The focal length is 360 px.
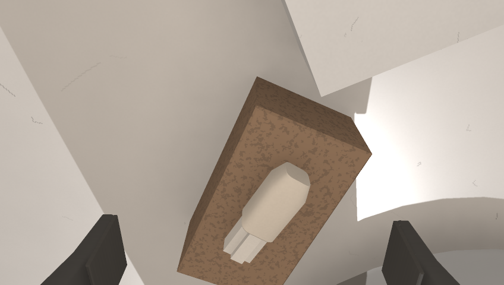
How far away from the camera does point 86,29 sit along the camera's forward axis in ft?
0.472

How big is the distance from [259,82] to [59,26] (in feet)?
0.271

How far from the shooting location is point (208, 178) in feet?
0.573

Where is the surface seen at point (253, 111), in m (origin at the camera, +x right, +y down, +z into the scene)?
(0.001, -0.010, 0.121)

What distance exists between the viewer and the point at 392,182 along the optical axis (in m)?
0.174

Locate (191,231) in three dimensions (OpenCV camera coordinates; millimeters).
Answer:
(-26, 39, 158)

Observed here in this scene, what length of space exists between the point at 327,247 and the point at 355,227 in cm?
1.9

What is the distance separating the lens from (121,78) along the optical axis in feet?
0.501

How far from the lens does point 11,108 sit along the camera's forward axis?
160 millimetres

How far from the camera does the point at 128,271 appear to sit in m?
0.204

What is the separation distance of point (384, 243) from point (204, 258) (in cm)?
9.9

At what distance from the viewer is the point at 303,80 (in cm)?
15.2

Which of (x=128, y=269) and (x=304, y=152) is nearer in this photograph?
(x=304, y=152)

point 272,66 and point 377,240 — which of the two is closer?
point 272,66

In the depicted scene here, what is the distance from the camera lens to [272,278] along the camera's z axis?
6.13 inches

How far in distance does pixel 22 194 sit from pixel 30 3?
95 millimetres

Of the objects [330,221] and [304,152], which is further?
[330,221]
